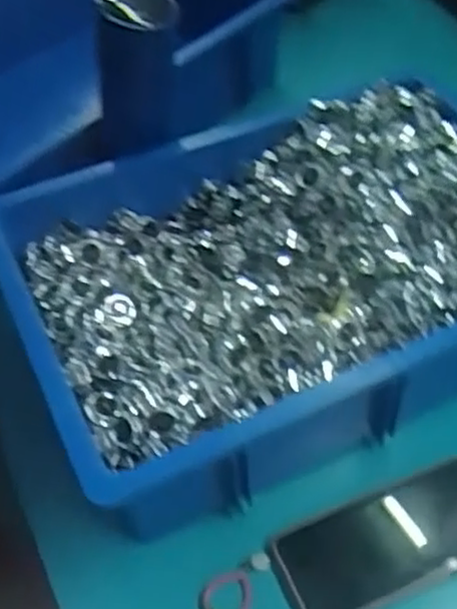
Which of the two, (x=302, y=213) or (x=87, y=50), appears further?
(x=87, y=50)

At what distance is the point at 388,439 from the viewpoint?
1.946 ft

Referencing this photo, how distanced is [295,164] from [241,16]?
355 mm

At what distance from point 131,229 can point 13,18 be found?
0.551 m

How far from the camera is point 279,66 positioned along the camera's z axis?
1082mm

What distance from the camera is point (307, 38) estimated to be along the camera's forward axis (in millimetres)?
1089

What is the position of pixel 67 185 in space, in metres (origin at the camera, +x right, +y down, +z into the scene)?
(-0.145, -0.106, 0.687)

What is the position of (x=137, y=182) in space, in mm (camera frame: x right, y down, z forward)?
(-83, -111, 693)

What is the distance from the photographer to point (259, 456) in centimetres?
56.4

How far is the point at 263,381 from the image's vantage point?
53.7cm

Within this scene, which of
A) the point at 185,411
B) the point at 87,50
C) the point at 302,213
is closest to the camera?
the point at 185,411

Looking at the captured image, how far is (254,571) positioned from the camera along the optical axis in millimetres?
512

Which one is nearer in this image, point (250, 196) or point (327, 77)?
point (250, 196)

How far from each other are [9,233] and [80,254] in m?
0.064

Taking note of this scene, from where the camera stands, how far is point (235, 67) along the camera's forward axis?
104.0 cm

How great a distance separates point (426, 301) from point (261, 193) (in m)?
0.217

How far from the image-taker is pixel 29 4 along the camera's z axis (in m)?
1.074

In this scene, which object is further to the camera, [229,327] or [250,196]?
[250,196]

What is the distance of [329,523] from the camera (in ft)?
1.737

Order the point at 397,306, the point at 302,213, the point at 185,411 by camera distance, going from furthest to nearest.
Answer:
the point at 302,213 → the point at 397,306 → the point at 185,411

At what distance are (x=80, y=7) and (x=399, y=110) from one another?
0.452m

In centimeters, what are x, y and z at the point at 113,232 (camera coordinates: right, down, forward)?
(-10.6, -6.5, 69.5)

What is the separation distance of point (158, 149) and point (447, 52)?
65.9 cm
